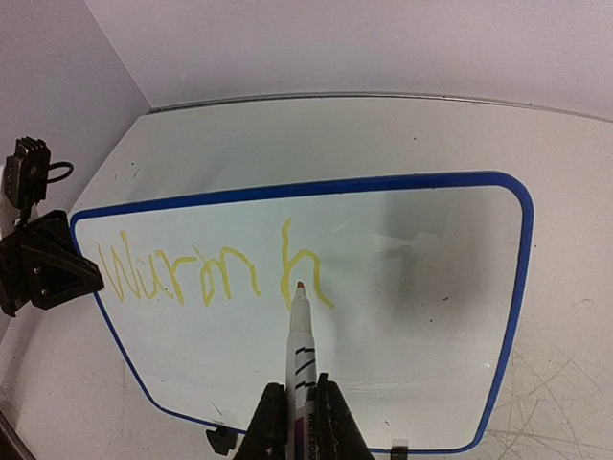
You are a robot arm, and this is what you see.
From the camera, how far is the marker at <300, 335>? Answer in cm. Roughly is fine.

11 cm

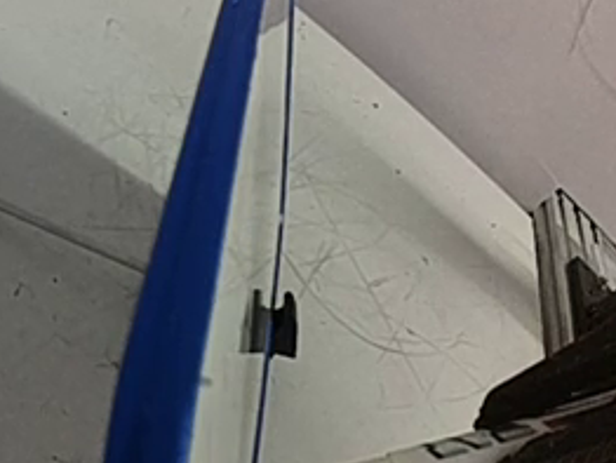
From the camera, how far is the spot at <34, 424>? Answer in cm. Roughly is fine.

27 cm

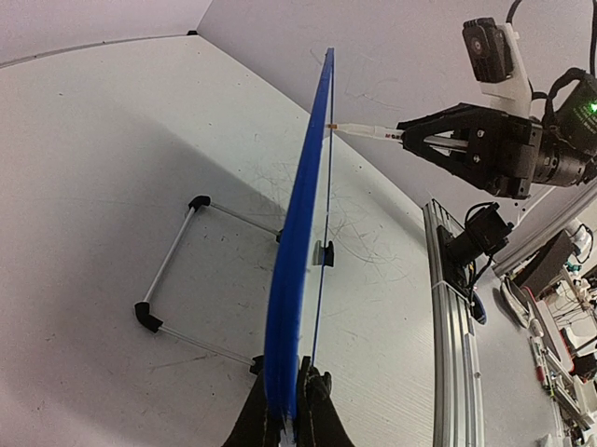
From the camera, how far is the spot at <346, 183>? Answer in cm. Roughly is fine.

57 cm

